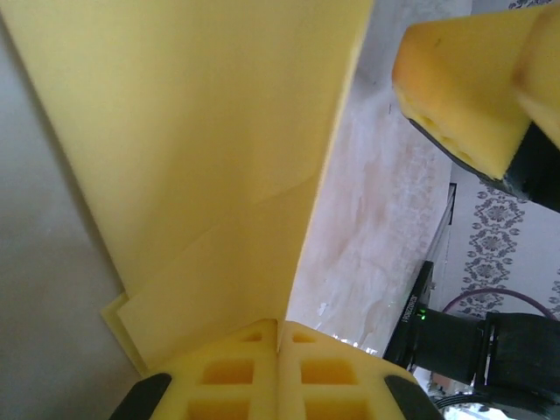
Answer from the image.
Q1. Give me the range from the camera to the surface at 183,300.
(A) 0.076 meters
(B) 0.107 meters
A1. A

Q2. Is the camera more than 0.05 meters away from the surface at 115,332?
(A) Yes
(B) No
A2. A

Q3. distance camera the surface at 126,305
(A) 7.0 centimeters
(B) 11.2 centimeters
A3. A

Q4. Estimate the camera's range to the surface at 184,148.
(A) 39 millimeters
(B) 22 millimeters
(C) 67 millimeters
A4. C

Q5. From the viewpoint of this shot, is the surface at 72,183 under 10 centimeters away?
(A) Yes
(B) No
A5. A

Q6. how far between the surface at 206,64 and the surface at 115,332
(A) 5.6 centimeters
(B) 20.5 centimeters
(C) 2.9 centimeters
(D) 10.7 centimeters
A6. A

